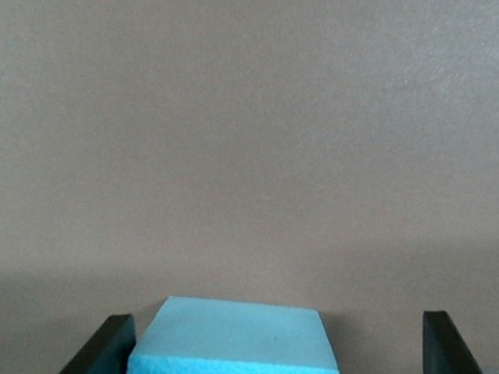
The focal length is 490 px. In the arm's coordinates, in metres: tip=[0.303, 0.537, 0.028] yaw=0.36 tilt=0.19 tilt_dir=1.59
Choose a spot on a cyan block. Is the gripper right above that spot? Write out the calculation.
Cyan block: at (231, 368)
Going straight down, the gripper lands at: (281, 294)
Offset right in the image ≈ -0.015 m
Offset up in the image ≈ -0.006 m
Image right, in the arm's axes = (cos(yaw), sin(yaw)) = (cos(0.36), sin(0.36)) = (0.936, 0.352)
Image up, in the arm's axes = (-sin(yaw), cos(yaw)) = (-0.352, 0.936)
Move = offset right · image right + offset up · image up = -0.015 · (0.936, 0.352) + (-0.006) · (-0.352, 0.936) = (-0.012, -0.011) m
Goal = tip + move = (0.303, 0.537) + (-0.012, -0.011) = (0.291, 0.526) m
Distance to move = √((-0.012)² + (-0.011)²) = 0.016 m
Lined up (within 0.02 m)? 0.016 < 0.02, so yes
